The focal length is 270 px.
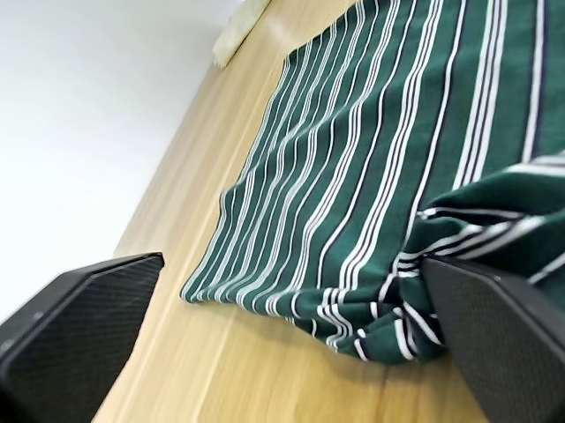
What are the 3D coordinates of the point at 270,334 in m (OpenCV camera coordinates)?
(-0.009, 0.059, 0.151)

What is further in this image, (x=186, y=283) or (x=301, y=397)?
(x=186, y=283)

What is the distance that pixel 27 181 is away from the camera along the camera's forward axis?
20.66 inches

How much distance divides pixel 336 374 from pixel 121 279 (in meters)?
0.091

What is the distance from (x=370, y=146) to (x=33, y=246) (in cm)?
68.1

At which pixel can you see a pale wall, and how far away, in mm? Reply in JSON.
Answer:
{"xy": [88, 106], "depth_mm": 586}

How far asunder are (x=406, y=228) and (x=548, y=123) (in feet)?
0.192

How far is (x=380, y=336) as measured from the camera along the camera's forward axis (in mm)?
97

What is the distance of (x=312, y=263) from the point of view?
141 millimetres

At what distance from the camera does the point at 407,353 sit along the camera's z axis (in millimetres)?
91

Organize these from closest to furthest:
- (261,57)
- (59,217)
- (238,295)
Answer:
(238,295)
(261,57)
(59,217)

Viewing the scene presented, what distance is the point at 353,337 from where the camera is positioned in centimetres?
10.5

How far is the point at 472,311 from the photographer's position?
6.4cm

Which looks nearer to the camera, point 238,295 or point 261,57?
point 238,295

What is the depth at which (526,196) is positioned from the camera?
8.2cm

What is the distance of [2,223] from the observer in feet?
1.645

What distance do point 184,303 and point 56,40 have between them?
0.668m

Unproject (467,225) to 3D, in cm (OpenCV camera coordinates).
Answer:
(5.2, -0.2, 7.7)
